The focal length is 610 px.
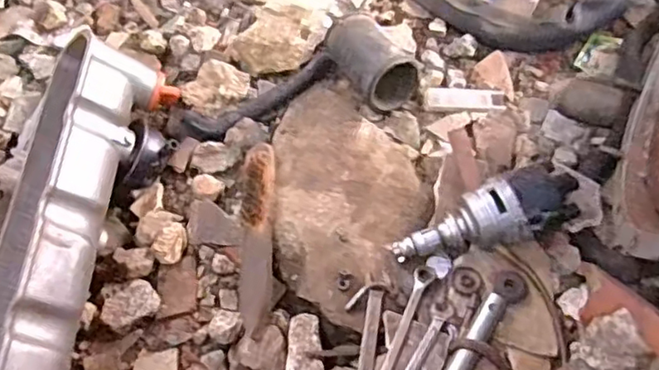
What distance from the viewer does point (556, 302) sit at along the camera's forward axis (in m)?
0.654

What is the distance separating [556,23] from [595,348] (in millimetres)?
443

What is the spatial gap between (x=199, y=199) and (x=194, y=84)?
17.1 cm

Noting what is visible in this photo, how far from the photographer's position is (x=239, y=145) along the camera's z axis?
757 millimetres

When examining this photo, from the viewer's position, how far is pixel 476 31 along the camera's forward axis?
84.6 centimetres

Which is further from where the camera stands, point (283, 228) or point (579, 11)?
point (579, 11)

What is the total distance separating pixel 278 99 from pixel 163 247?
0.251 metres

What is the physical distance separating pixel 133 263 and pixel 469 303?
36.6 centimetres

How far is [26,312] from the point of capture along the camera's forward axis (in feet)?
1.727

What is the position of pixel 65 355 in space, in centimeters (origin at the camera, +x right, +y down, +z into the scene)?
(-24.5, 15.8, 55.1)

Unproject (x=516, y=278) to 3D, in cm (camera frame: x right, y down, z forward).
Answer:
(19.3, 9.8, 65.8)

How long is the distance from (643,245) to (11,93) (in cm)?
79.5

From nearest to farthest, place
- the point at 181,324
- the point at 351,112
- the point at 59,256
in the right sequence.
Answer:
the point at 59,256 < the point at 181,324 < the point at 351,112

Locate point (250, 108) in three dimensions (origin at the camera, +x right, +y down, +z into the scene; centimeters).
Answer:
(-10.6, -10.0, 79.6)

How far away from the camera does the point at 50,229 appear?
56.2 centimetres

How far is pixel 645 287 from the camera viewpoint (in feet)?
2.153

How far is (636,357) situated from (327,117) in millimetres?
429

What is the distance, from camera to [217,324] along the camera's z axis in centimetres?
63.4

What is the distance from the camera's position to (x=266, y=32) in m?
0.844

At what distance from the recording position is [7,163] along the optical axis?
0.746 meters

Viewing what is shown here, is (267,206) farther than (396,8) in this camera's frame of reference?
No

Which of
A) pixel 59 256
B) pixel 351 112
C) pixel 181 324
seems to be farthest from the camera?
pixel 351 112

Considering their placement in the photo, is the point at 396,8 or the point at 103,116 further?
the point at 396,8
